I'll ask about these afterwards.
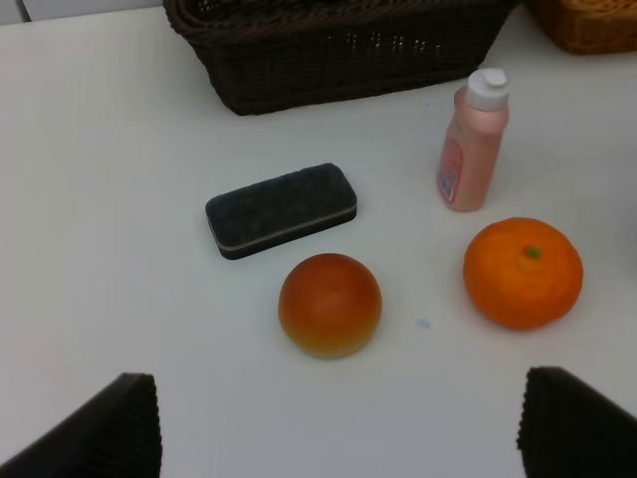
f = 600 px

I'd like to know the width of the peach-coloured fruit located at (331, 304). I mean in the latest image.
around 6.0 centimeters
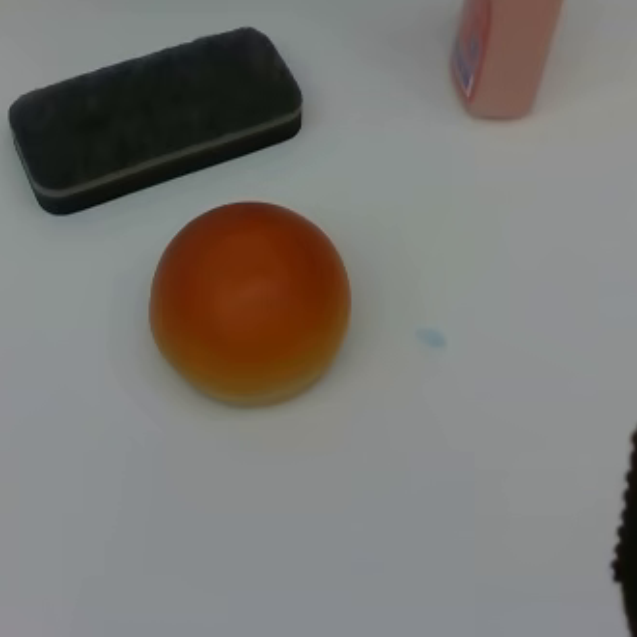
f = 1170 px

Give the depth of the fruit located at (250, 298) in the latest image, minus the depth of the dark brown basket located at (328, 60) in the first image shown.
-9.4 centimeters
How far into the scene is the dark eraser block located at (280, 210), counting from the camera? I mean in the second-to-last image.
around 41.9 centimeters
